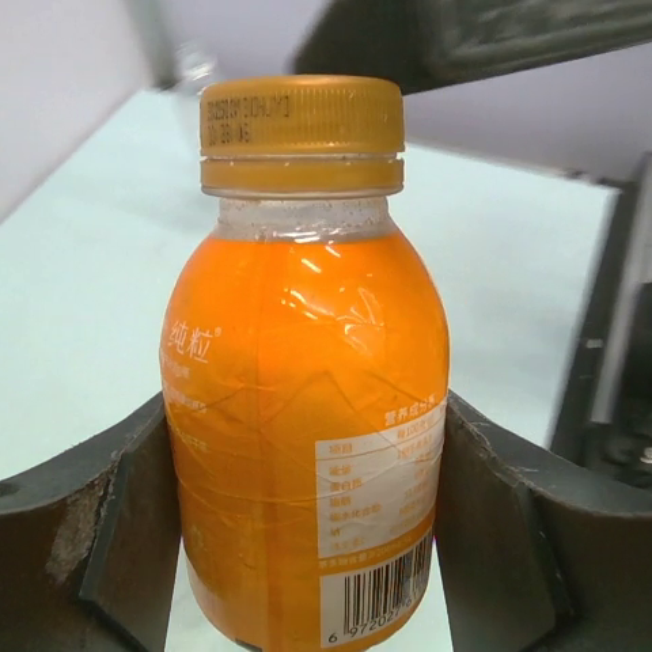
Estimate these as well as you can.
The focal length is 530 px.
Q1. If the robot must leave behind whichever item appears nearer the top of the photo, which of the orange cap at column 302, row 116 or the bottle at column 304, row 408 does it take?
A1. The bottle

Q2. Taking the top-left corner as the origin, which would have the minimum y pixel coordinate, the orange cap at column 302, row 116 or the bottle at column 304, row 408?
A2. The orange cap

